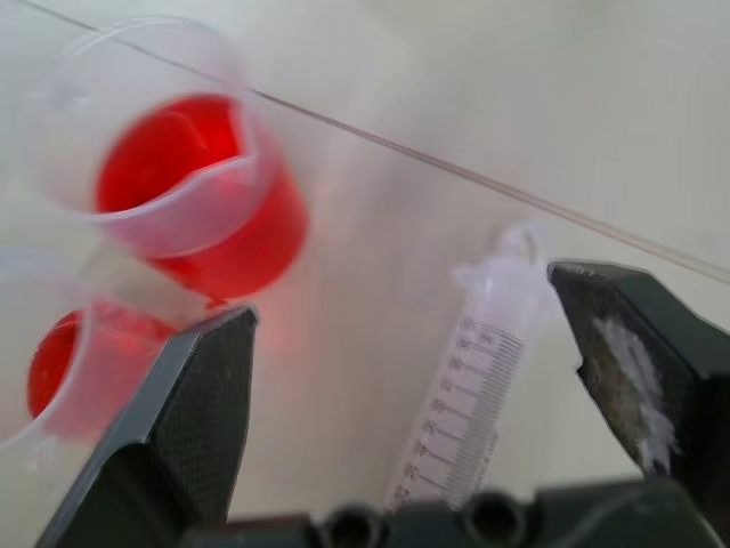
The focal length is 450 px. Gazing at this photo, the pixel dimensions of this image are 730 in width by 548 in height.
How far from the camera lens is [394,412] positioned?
0.187 meters

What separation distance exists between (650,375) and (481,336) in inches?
5.09

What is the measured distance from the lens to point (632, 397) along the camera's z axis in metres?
0.070

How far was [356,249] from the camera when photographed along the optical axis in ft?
0.718

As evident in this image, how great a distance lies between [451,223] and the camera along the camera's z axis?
0.219m

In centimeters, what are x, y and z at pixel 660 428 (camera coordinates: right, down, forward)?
(4.4, 2.2, 6.4)

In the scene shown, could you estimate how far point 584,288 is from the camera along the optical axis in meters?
0.083

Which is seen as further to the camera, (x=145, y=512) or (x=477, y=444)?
(x=477, y=444)

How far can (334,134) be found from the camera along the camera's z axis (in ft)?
0.799

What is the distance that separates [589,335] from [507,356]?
0.357 feet

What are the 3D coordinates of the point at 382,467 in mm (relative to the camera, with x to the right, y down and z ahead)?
(10, 78, 180)

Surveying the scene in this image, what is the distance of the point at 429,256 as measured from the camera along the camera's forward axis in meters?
0.213

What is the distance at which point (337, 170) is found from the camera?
9.28 inches

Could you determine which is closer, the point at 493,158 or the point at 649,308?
the point at 649,308

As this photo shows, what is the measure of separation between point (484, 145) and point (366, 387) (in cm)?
13.8

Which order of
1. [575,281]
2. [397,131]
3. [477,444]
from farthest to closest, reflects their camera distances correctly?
[397,131] > [477,444] > [575,281]

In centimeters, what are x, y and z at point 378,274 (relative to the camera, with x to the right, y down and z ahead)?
(0.9, 0.0, 21.3)

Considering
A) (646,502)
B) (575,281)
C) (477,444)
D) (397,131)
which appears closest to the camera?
(646,502)

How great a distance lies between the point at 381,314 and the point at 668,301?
5.61 inches

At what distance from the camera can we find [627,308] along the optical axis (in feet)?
0.226

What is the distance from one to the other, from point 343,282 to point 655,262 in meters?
0.147

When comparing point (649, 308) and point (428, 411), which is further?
point (428, 411)

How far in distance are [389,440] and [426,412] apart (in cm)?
1.9
